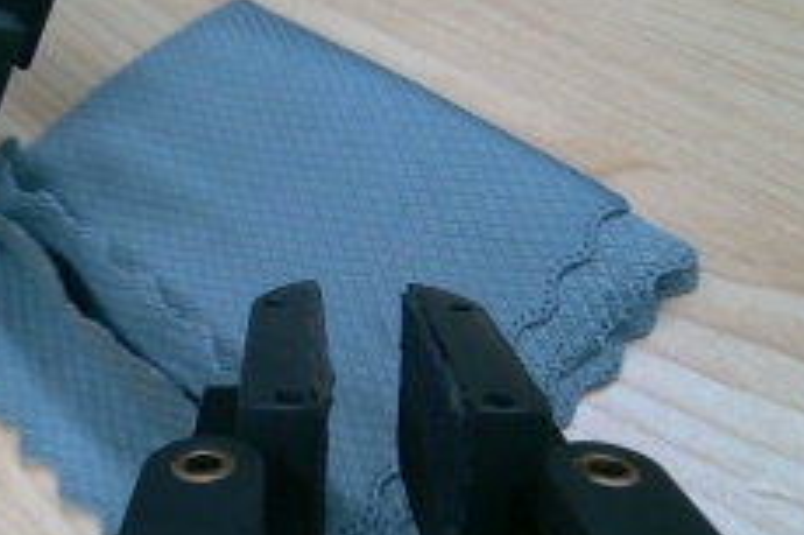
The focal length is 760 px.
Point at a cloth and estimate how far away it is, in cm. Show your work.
Location: (256, 166)
Endpoints: (68, 498), (435, 100)
Span in the image = √((435 - 68)² + (498 - 100)²) = 541 px
Real span ≈ 11.9 cm
Distance from the camera = focal length × real span / span in the image = 760 × 11.9 / 541 = 16.7 cm
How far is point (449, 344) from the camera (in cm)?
8.2
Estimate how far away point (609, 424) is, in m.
0.139
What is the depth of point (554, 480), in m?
0.066
